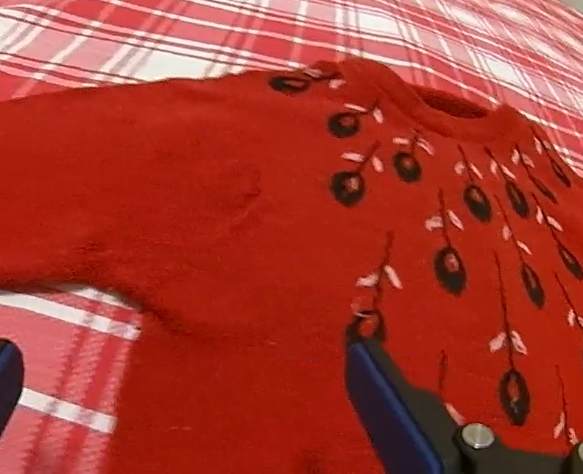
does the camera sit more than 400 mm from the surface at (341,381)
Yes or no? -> No
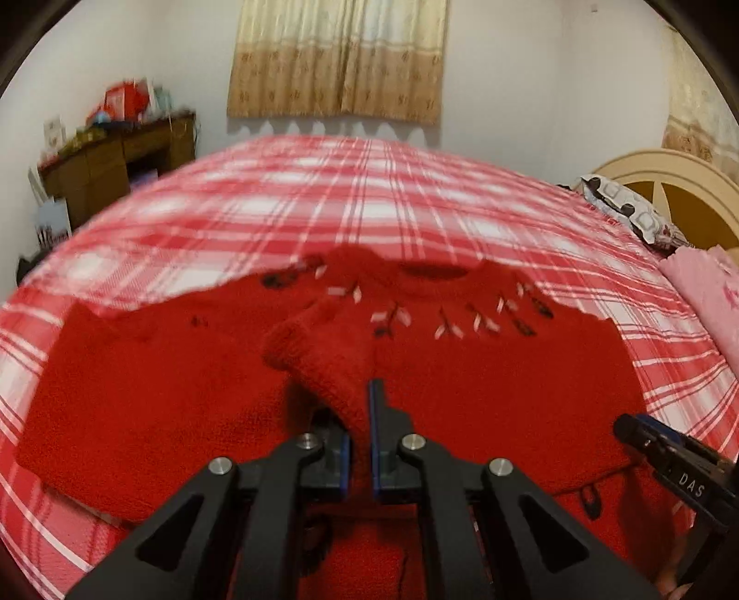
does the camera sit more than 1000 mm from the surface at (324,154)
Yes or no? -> No
